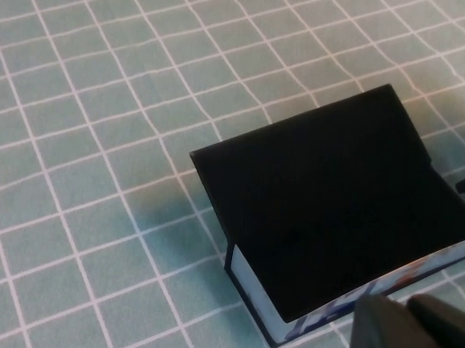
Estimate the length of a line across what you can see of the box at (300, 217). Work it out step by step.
Physical span ≈ 15.6 cm
Edge pixels: (226, 253), (429, 157)
Apparent span = sqrt((429 - 226)^2 + (253 - 157)^2) = 225 px
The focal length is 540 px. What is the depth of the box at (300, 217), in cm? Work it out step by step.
Distance = focal length * physical span / apparent span = 540 * 15.6 / 225 = 37.4 cm
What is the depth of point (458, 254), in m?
0.38
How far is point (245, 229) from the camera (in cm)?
35.2
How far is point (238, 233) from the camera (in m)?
0.35
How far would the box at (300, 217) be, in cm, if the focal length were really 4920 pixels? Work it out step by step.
Distance = focal length * physical span / apparent span = 4920 * 15.6 / 225 = 341.1 cm
